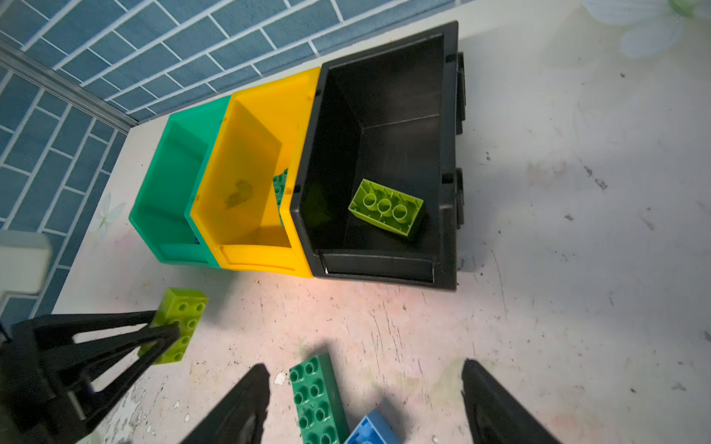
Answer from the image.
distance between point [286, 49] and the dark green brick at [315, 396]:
18.5 in
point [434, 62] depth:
8.4 in
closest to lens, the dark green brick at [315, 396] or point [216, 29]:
the dark green brick at [315, 396]
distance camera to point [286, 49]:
16.3 in
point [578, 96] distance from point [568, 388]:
8.5 in
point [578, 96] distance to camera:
8.4 in
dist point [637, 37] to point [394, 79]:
7.9 in
